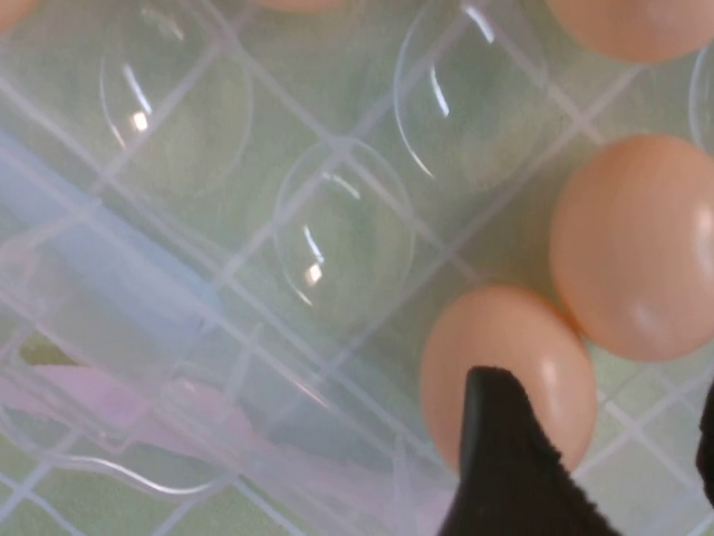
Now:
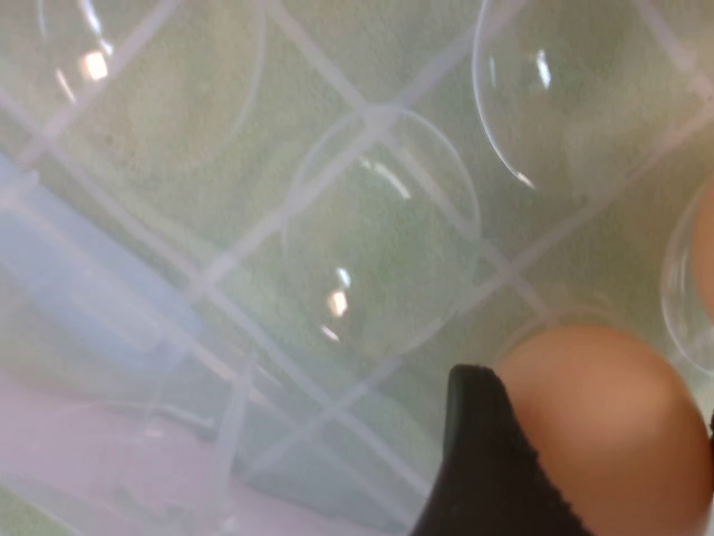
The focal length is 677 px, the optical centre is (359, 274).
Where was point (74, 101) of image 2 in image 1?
[125, 147]
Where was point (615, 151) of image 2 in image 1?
[512, 158]
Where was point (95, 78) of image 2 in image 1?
[140, 131]
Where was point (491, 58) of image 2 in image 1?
[416, 98]
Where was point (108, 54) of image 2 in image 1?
[148, 113]
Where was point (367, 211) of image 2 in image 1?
[339, 213]
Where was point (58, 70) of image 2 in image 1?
[114, 127]
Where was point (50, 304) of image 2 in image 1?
[112, 300]
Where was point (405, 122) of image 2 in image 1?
[360, 147]
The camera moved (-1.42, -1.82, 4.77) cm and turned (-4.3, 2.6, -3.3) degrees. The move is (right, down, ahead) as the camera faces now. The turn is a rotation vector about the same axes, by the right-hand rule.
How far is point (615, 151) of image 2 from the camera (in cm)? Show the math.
Same point in image 1: (512, 158)
Lens distortion: small
Without the rotation = (512, 158) rotated by (4.3, -2.6, 3.3) degrees = (490, 115)
Parallax in x = 490 − 615 = -125 px
Pixels from centre = 490 − 359 = 131 px
Depth = (focal length × move right − pixels from centre × move ahead) ÷ parallax = (677 × (-1.42) − 131 × 4.77) ÷ (-125) = (-961.34 − 624.87) ÷ (-125) = -1586.21 ÷ (-125) = 12.7 cm
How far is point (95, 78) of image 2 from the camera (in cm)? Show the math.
Same point in image 1: (140, 131)
Lens distortion: small
Without the rotation = (140, 131) rotated by (4.3, -2.6, 3.3) degrees = (111, 60)
Parallax in y = 60 − 78 = -18 px
Pixels from centre = 60 − 274 = -214 px
Depth = (focal length × move down − pixels from centre × move ahead) ÷ parallax = (677 × (-1.82) − (-214) × 4.77) ÷ (-18) = (-1232.14 − (-1020.78)) ÷ (-18) = -211.36 ÷ (-18) = 11.7 cm
